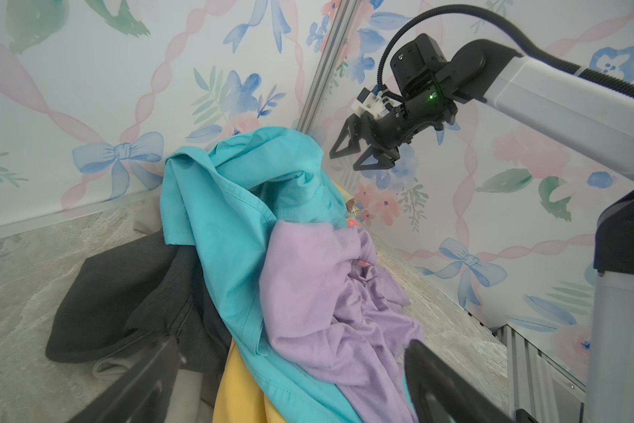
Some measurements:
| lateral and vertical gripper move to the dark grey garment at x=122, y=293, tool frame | 203 millimeters left, then 120 millimeters down. |
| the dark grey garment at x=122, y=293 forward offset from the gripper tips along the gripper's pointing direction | 162 millimeters. |
